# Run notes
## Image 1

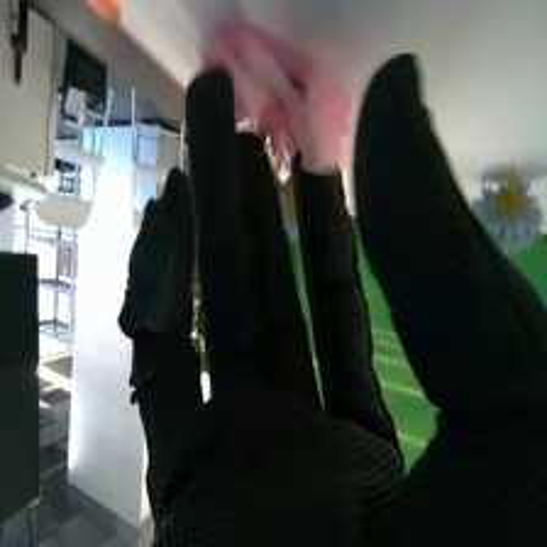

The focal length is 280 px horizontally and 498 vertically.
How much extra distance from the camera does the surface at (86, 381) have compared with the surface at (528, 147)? Approximately 2.69m.
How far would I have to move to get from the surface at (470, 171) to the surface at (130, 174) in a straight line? Approximately 2.99m.
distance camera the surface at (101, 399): Approximately 2.78m.
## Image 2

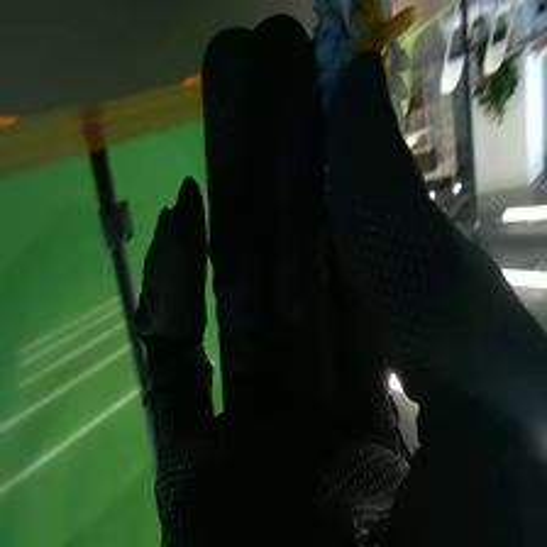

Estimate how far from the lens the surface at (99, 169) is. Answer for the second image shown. Approximately 0.36m.
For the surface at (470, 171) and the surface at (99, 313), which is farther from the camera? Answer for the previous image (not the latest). The surface at (99, 313).
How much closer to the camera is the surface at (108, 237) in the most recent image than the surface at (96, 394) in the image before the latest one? 2.43m.
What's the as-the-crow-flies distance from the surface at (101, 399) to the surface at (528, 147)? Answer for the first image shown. Approximately 3.35m.
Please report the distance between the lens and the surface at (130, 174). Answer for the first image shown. Approximately 2.69m.
